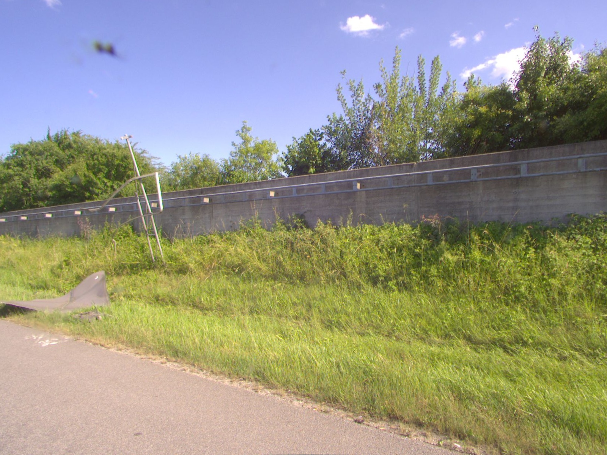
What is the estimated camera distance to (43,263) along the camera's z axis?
13259 mm

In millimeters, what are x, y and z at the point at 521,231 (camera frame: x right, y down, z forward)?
(3851, 68, 6549)

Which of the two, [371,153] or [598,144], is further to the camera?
[371,153]

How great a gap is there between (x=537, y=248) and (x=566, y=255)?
0.51 m

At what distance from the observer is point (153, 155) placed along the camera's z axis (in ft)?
77.0

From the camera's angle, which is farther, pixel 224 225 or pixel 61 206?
pixel 61 206

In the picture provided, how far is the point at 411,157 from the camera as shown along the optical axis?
10.4 meters

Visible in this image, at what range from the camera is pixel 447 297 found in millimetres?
6161

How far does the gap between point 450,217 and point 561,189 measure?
6.34ft

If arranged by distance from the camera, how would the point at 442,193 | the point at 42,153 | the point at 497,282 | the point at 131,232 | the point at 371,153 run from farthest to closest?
the point at 42,153
the point at 131,232
the point at 371,153
the point at 442,193
the point at 497,282

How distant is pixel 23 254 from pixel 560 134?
60.3 ft

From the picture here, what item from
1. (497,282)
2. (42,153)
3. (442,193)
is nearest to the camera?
(497,282)

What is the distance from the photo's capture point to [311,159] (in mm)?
10710

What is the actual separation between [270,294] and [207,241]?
12.6 ft

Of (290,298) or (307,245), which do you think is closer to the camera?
(290,298)

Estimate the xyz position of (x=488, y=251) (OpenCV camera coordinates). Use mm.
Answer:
(3306, 413, 6642)

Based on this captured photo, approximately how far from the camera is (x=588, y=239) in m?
5.86

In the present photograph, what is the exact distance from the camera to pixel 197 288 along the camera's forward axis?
8.76m

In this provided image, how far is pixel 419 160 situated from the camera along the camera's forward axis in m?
8.91

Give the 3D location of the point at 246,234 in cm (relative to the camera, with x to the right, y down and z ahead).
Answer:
(-151, 18, 987)

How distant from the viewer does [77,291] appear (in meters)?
9.87

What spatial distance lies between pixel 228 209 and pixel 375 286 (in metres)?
5.60

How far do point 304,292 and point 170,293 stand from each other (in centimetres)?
341
